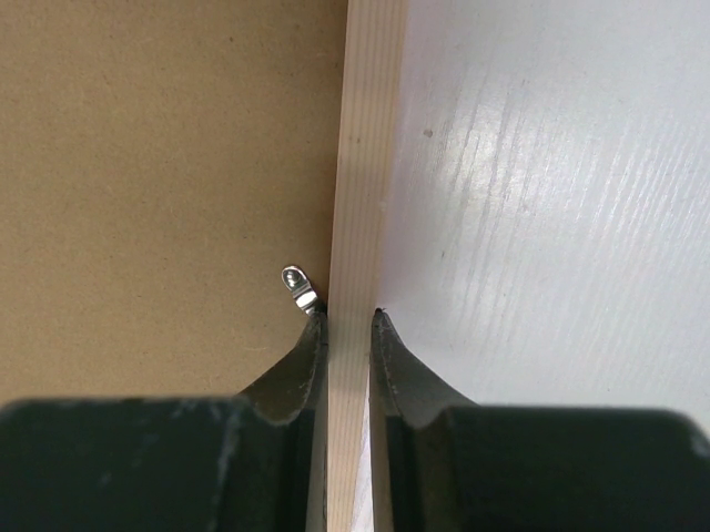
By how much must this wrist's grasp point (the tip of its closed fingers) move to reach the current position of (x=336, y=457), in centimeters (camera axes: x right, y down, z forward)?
(-0.5, 5.3, 1.5)

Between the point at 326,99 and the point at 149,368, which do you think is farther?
the point at 149,368

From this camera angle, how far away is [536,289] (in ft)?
0.507

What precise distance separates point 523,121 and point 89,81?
0.142 metres

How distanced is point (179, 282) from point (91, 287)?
0.118ft

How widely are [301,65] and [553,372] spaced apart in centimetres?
14.4

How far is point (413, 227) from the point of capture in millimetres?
147

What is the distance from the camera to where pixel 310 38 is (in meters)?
0.131

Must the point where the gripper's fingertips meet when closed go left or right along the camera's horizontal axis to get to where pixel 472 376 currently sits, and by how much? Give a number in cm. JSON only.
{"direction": "right", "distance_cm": 4.7}

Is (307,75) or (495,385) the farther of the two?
(495,385)

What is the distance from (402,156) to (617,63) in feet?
0.232

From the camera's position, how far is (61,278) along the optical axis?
0.542 feet

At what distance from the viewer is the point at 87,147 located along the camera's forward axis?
0.147 metres

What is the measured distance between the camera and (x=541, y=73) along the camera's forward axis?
0.130 m

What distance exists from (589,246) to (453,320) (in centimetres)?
5.5

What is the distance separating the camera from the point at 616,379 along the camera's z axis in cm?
16.5

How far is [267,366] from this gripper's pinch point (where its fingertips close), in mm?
47

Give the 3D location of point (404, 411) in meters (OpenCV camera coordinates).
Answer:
(0.008, 0.022, 0.068)

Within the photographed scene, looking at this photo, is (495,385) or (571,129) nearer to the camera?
(571,129)

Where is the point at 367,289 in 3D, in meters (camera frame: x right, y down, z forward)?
(0.005, 0.006, 0.145)

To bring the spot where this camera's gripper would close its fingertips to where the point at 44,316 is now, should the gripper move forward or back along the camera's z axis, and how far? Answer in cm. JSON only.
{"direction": "forward", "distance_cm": 2.2}

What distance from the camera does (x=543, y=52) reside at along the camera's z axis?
0.420 ft

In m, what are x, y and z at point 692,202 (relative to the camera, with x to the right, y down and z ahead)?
(0.110, -0.023, 0.137)

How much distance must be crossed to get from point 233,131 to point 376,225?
0.187ft

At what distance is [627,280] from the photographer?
151 millimetres
